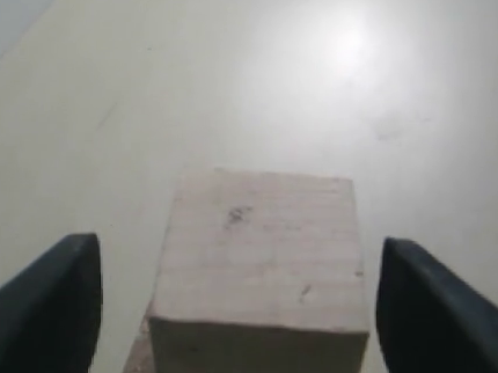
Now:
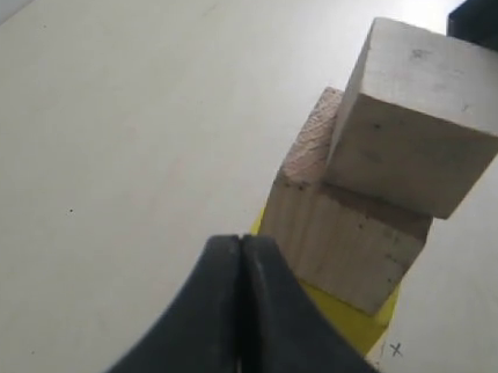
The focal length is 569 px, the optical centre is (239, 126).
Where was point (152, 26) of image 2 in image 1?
[46, 152]
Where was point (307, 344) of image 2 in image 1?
on the gripper
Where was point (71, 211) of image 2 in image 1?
out of view
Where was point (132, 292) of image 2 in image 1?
out of view
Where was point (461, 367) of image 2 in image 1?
out of view
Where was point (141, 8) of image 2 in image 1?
[32, 136]
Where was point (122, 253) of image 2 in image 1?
out of view
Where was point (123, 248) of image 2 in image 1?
out of view
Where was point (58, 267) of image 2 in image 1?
out of view
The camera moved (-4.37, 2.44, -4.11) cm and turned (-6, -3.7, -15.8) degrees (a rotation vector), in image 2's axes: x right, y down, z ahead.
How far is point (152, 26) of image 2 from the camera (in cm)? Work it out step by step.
Same point in image 1: (46, 152)
Lens distortion: small
Without the rotation = (46, 152) rotated by (6, 3.7, 15.8) degrees = (93, 45)
Shift in x = 93 - 152 = -59 px
Pixels from centre = 93 - 239 = -146 px
Depth = (focal length * move right - pixels from centre * move ahead) / shift = (569 * (-4.37) - (-146) * (-4.11)) / (-59) = (-2486.53 - 600.06) / (-59) = -3086.59 / (-59) = 52.3 cm
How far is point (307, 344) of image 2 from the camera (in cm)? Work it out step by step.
Same point in image 1: it moves with the camera, so can't triangulate
Estimated depth: about 7.7 cm
